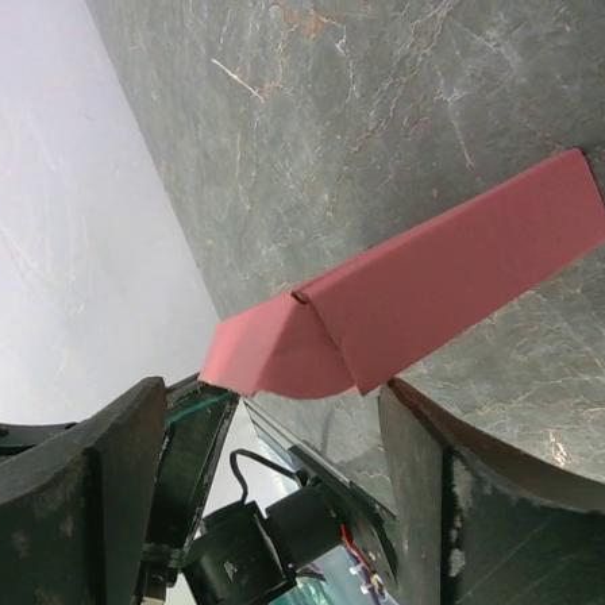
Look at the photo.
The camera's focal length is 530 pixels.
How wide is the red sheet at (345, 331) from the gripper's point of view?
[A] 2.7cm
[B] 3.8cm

[A] 2.7cm

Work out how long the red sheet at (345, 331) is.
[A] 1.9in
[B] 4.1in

[B] 4.1in

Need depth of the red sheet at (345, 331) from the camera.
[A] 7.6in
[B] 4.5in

[B] 4.5in

